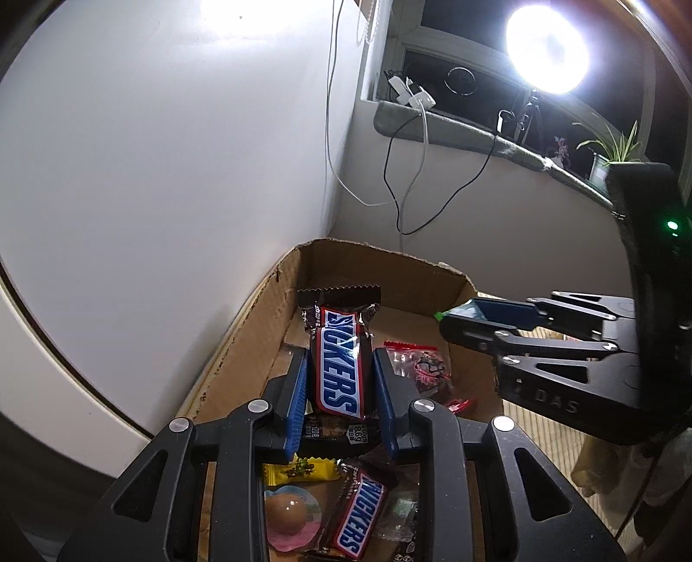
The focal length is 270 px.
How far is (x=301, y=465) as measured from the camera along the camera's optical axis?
139 mm

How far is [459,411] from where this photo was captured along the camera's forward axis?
0.16m

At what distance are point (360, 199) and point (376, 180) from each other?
0.06 metres

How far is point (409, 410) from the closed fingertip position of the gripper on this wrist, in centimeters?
6.0

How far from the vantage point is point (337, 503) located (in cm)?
11.9

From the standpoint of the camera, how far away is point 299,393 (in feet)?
0.29

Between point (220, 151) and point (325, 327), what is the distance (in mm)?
141

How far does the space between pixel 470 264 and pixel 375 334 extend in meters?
0.53

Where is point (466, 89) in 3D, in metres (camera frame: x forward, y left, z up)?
(1.181, -0.781, 1.239)

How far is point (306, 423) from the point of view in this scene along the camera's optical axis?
0.312ft

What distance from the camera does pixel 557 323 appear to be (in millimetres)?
129

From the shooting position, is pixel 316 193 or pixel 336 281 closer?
pixel 336 281

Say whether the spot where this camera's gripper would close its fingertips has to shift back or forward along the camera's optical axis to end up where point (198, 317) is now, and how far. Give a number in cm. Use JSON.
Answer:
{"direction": "forward", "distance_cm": 5.5}

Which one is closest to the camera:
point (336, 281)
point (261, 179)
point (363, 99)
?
point (261, 179)

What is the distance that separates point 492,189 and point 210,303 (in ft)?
2.00

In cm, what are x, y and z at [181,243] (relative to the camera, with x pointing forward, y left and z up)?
(14.6, 10.2, 2.8)

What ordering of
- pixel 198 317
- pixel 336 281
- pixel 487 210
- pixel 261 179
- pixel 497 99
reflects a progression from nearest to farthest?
pixel 198 317 → pixel 261 179 → pixel 336 281 → pixel 487 210 → pixel 497 99

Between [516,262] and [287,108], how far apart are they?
0.67 m

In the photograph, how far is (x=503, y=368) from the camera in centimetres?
8.7

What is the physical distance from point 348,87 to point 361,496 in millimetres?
569

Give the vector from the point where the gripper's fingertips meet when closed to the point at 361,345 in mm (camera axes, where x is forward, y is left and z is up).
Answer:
(-15, -9, 10)

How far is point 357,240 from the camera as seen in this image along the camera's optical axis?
690 mm

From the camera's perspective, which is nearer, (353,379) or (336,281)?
(353,379)

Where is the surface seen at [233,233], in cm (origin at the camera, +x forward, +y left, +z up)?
(21.1, 9.1, 4.7)

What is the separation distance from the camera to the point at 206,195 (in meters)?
0.16

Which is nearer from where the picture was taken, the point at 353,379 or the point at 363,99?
the point at 353,379

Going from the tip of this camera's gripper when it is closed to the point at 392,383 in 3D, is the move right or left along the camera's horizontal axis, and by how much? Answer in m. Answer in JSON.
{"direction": "right", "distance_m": 0.019}
